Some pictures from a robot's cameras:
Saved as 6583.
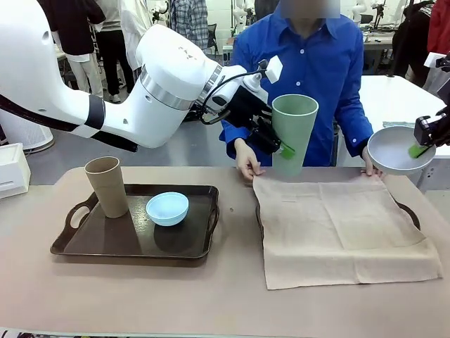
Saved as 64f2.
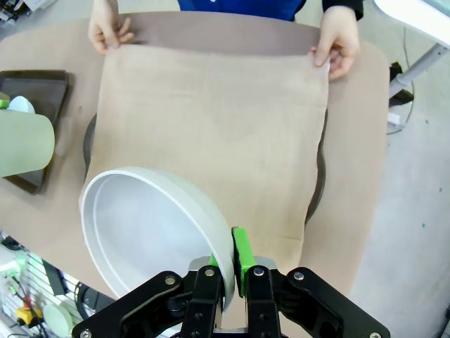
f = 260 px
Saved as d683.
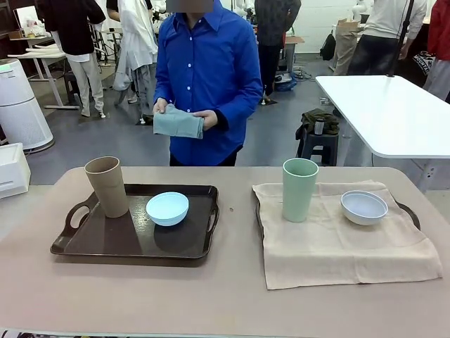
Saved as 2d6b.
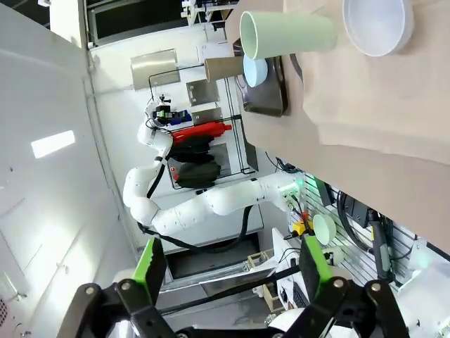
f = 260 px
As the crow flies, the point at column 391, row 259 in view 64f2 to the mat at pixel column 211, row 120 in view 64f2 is 1.345m.
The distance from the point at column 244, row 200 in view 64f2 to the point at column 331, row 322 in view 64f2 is 0.318m.
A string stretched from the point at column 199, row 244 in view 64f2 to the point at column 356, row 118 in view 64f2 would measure 0.350m.
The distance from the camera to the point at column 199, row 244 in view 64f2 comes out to 0.165m.
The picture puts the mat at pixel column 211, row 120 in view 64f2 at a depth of 0.413m.
